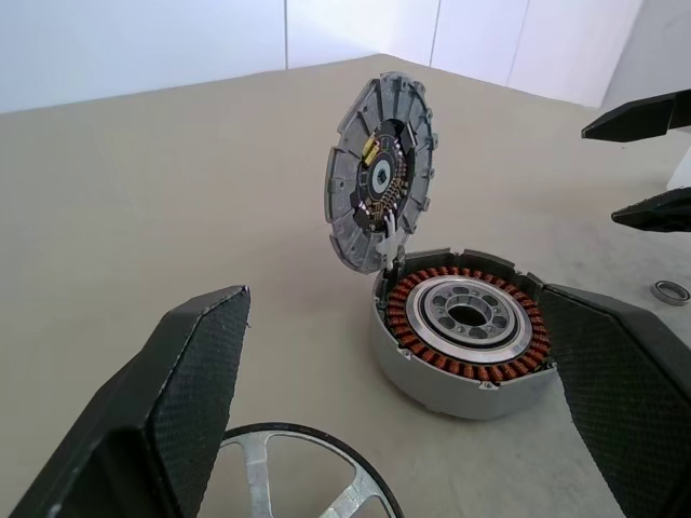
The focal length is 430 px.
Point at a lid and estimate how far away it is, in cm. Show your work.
Location: (380, 172)
Edges: (364, 272), (395, 72)
Apparent span = sqrt((395 - 364)^2 + (272 - 72)^2) = 202 px
Physical span ≈ 7.7 cm
Depth = focal length * physical span / apparent span = 430 * 7.7 / 202 = 16.4 cm
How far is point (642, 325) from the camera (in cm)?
7.0
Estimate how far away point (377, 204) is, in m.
0.177
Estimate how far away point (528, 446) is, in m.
0.168
